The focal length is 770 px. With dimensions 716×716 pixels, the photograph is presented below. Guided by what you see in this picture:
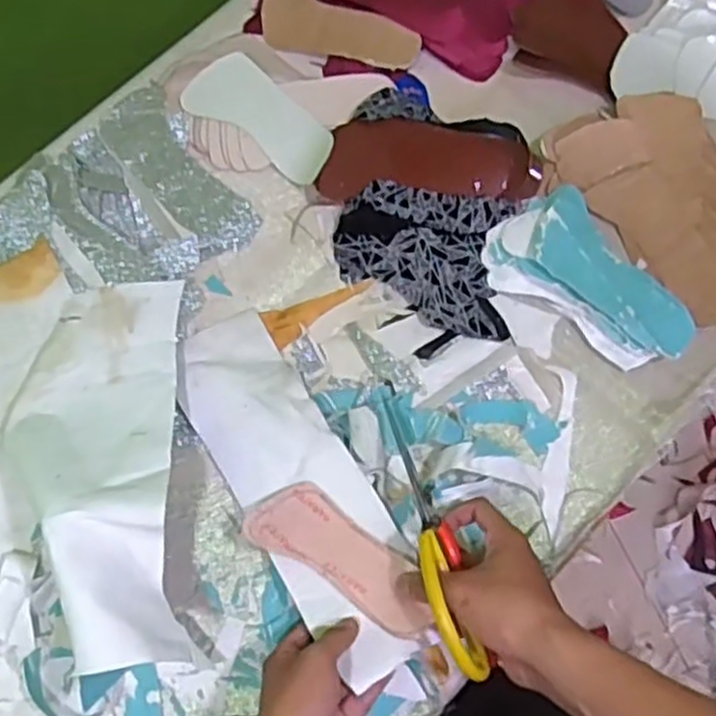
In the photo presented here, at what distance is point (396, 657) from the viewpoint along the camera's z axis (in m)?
0.56

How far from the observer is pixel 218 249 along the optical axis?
70.5 cm

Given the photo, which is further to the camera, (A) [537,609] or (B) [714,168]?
(B) [714,168]

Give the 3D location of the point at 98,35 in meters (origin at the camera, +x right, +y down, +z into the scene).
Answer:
(-0.363, -0.452, 1.061)

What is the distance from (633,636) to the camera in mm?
1357

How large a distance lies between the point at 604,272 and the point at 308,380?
27.6 centimetres

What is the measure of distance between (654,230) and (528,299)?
136mm

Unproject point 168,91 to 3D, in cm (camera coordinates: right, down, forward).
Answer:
(-18.4, -25.9, 73.7)

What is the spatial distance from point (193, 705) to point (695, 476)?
112.1 cm

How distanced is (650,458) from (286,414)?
12.42 inches

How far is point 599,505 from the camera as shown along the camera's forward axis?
0.65m

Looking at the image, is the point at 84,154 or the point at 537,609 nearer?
the point at 537,609

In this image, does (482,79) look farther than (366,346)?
Yes

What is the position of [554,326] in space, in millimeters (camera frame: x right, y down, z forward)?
(178, -29, 700)

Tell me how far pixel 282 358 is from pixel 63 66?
0.68 metres

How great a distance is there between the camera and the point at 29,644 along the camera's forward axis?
60.0 centimetres

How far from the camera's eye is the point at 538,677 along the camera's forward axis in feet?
1.63

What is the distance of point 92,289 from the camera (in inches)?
26.01

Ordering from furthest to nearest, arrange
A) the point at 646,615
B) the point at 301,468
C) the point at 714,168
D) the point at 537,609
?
the point at 646,615 → the point at 714,168 → the point at 301,468 → the point at 537,609

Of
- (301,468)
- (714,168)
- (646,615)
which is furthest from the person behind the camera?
(646,615)

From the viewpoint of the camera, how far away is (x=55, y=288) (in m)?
0.66

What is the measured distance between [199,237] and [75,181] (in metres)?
0.12

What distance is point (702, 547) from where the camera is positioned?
4.594 ft
